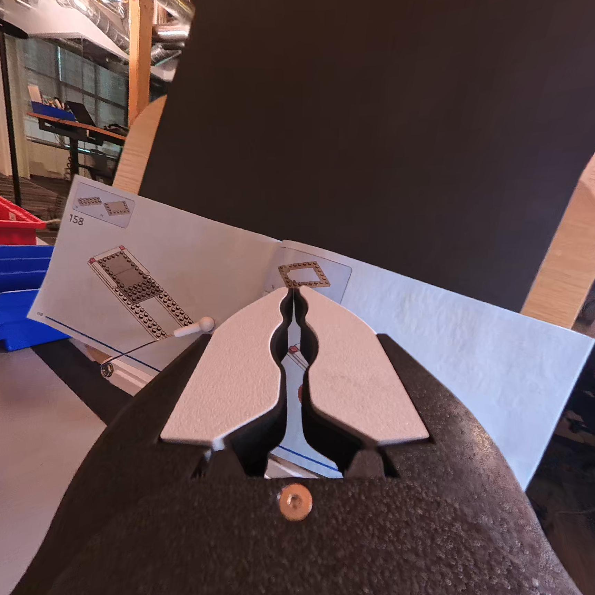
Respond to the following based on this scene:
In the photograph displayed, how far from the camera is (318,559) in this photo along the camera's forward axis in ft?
0.136

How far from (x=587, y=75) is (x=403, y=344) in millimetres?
172

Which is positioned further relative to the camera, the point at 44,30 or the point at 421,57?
the point at 44,30

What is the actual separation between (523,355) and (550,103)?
13.8 centimetres

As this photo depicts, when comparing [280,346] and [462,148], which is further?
[462,148]

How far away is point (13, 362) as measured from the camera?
1.288ft

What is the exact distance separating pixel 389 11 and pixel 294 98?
0.075 meters

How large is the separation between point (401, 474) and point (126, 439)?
61 millimetres

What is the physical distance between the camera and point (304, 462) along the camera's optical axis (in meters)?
0.163

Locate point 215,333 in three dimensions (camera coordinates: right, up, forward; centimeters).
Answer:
(-2.8, -1.3, 9.5)

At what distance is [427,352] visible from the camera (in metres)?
0.158

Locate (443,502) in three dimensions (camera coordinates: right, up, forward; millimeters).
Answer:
(26, -37, 48)

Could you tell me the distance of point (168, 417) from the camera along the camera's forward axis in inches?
2.63

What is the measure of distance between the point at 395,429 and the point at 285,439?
120 mm

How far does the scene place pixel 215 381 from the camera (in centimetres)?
7.7

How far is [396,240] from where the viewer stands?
6.74 inches

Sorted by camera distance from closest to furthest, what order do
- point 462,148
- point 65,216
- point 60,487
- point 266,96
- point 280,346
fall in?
point 280,346, point 462,148, point 266,96, point 65,216, point 60,487

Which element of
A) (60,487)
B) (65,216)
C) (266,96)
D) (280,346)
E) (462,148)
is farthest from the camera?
(60,487)

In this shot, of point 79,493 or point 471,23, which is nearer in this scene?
point 79,493

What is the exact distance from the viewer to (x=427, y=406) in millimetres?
70

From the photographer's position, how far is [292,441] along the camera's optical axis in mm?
165

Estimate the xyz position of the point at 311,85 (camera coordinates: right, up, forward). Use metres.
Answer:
(0.009, 0.143, 0.193)

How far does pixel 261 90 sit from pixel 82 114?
372.9cm
